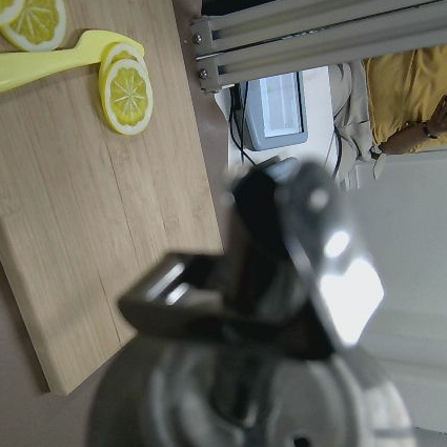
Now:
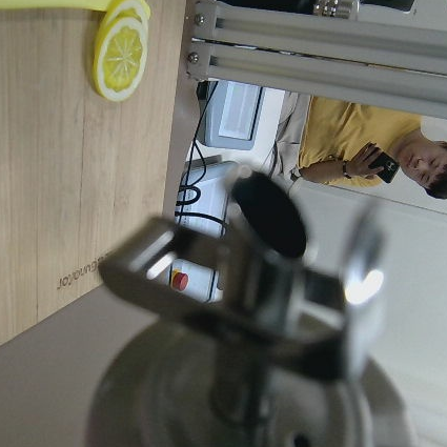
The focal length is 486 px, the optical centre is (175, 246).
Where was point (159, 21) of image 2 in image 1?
[156, 53]
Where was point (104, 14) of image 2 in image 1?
[99, 64]
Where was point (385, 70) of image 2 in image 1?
[381, 18]
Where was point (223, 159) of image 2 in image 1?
[281, 158]
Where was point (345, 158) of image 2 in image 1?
[424, 119]
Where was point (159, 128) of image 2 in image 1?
[187, 146]
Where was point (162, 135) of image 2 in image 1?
[193, 151]
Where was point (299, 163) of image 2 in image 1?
[375, 140]
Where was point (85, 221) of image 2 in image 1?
[140, 246]
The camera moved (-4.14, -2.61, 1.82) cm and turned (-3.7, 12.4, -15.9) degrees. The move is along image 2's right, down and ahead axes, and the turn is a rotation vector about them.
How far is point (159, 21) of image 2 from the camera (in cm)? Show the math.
In image 1: (156, 53)
Lens distortion: small
With the camera's turn undone = (156, 53) rotated by (3.7, -12.4, 15.9) degrees = (109, -1)
Shift in x = 109 − 159 = -50 px
Pixels from centre = 109 − 175 = -66 px
Depth = (focal length × move right − pixels from centre × move ahead) ÷ shift = (486 × (-4.14) − (-66) × 1.82) ÷ (-50) = (-2012.04 − (-120.12)) ÷ (-50) = -1891.92 ÷ (-50) = 37.8 cm
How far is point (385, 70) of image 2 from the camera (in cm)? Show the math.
In image 1: (381, 18)
Lens distortion: small
With the camera's turn undone = (381, 18) rotated by (3.7, -12.4, 15.9) degrees = (325, 47)
Shift in x = 325 − 385 = -60 px
Pixels from centre = 325 − 175 = 150 px
Depth = (focal length × move right − pixels from centre × move ahead) ÷ shift = (486 × (-4.14) − 150 × 1.82) ÷ (-60) = (-2012.04 − 273) ÷ (-60) = -2285.04 ÷ (-60) = 38.1 cm
